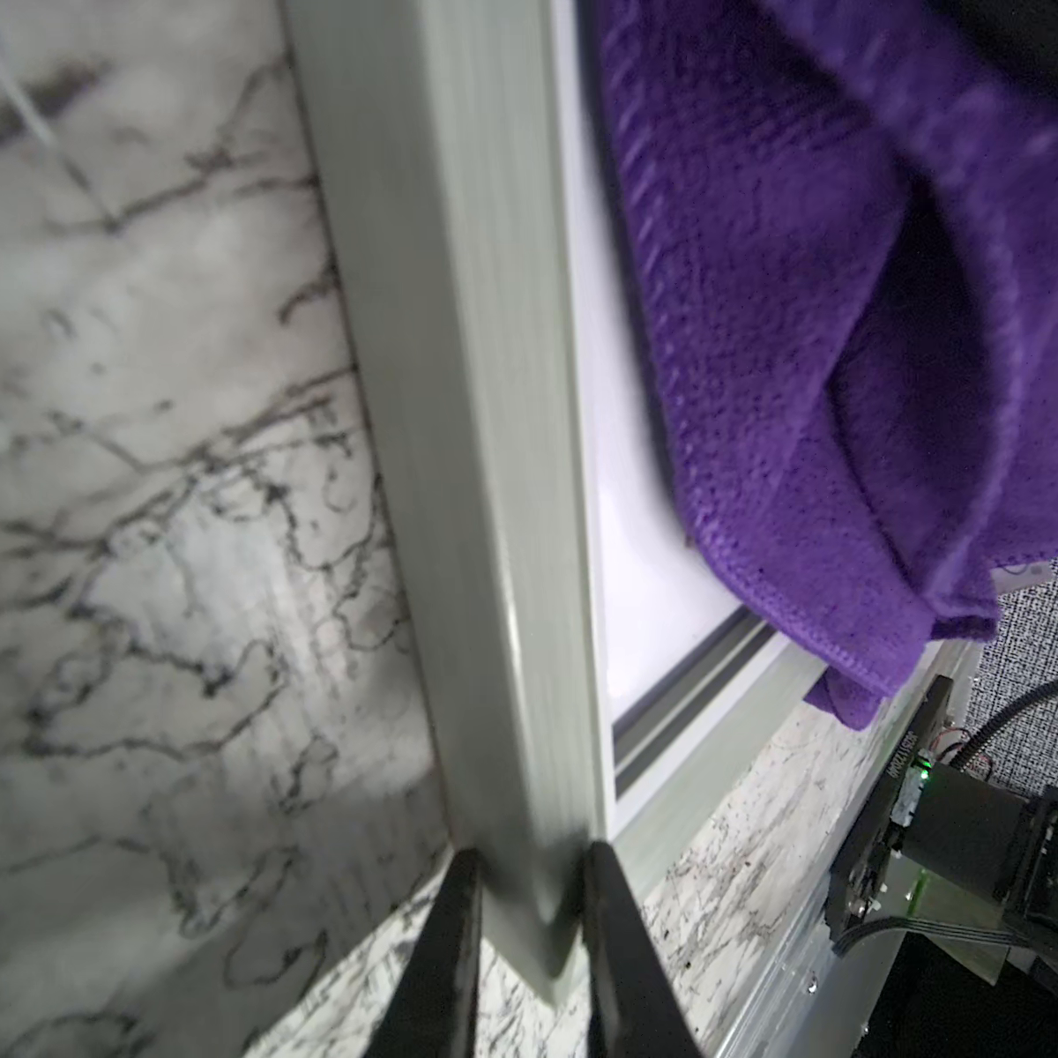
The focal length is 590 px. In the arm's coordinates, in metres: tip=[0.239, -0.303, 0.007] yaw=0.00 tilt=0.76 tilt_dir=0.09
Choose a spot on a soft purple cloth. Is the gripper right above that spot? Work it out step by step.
Soft purple cloth: at (853, 189)
Spot straight below the gripper: (469, 828)
Error right in the picture: about 0.038 m
Error up in the picture: about 0.090 m
Picture right, in the arm's axes = (cos(yaw), sin(yaw)) = (cos(0.00), sin(0.00)) = (1.000, 0.000)
Picture up, in the arm's axes = (-sin(yaw), cos(yaw)) = (0.000, 1.000)
Move = error right * picture right + error up * picture up = 0.038 * (1.000, 0.000) + 0.090 * (0.000, 1.000) = (0.038, 0.090) m
Goal = tip + move = (0.239, -0.303) + (0.038, 0.090) = (0.277, -0.213) m
Length of the move = sqrt(0.038^2 + 0.090^2) = 0.098 m
Lined up (within 0.02 m)? 0.098 >= 0.02, so no
